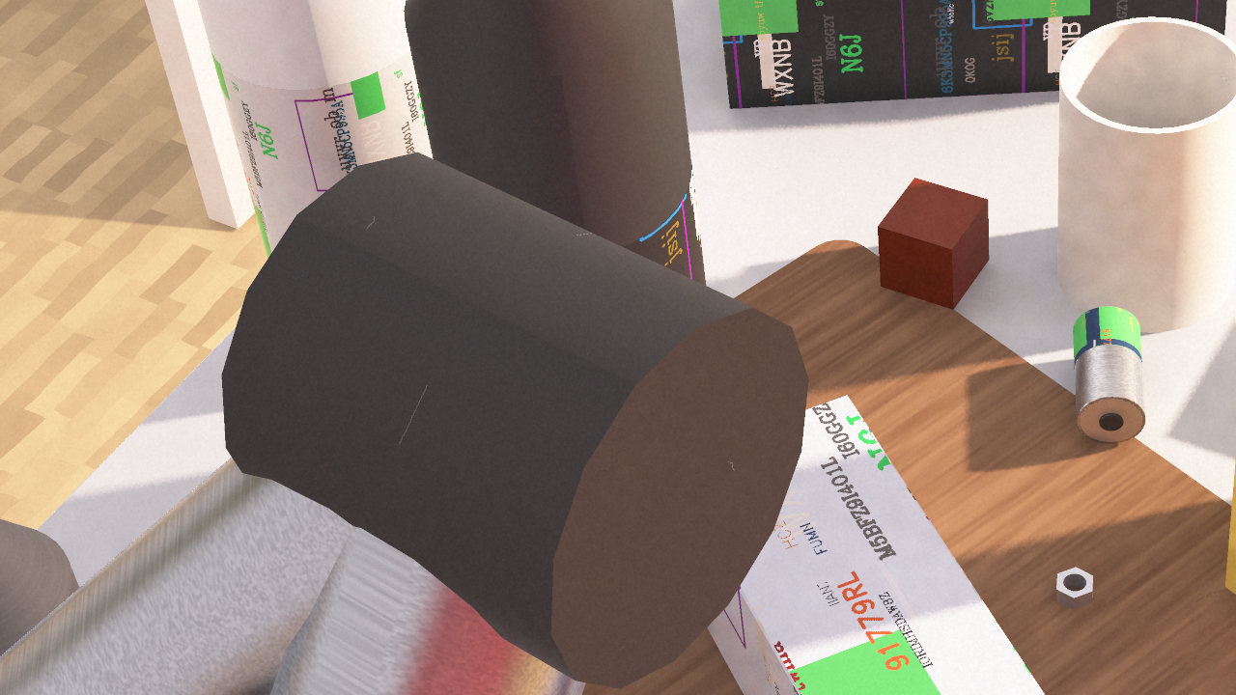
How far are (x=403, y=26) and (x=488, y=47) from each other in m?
0.148

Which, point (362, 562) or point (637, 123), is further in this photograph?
point (637, 123)

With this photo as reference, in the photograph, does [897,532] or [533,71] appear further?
[897,532]

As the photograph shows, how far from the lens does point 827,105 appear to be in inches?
45.54

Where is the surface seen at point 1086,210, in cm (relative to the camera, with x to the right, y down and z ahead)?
(18.3, -5.3, 100.4)

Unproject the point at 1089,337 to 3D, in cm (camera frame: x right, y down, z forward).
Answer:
(18.3, -0.4, 99.8)

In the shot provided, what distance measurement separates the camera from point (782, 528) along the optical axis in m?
0.885

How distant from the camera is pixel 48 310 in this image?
2.101 m

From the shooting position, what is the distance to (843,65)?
1.141 meters

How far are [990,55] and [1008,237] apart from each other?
3.85 inches

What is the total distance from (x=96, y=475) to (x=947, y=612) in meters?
0.372

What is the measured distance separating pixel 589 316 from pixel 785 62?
0.566 metres

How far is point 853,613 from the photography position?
0.855 metres

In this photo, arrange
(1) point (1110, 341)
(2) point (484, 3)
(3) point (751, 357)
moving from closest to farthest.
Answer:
(3) point (751, 357) → (2) point (484, 3) → (1) point (1110, 341)

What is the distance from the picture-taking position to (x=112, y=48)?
235.2 centimetres

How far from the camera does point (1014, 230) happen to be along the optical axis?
1.084m

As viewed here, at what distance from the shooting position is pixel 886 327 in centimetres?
104.8
